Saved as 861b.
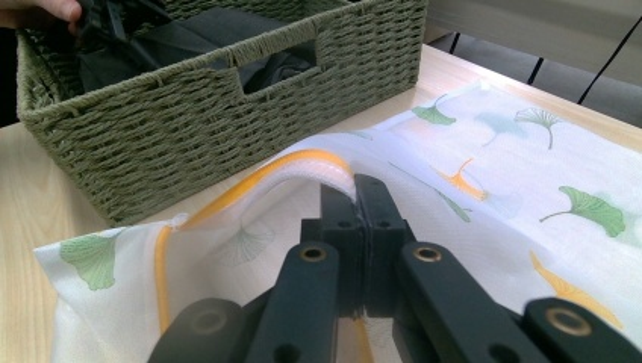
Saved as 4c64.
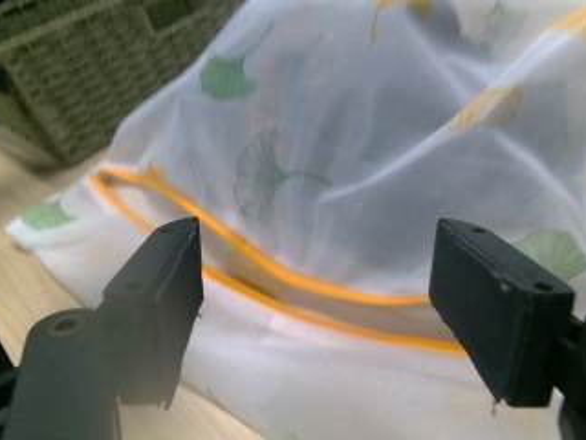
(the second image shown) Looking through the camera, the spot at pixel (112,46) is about 0.39m away.
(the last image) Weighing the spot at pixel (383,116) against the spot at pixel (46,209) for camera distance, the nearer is the spot at pixel (383,116).
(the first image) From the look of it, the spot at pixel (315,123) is 0.35m from the camera.
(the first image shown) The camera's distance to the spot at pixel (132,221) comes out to 0.29m.
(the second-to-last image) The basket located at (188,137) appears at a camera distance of 0.27m.
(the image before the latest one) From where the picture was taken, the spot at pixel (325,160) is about 0.13m away.
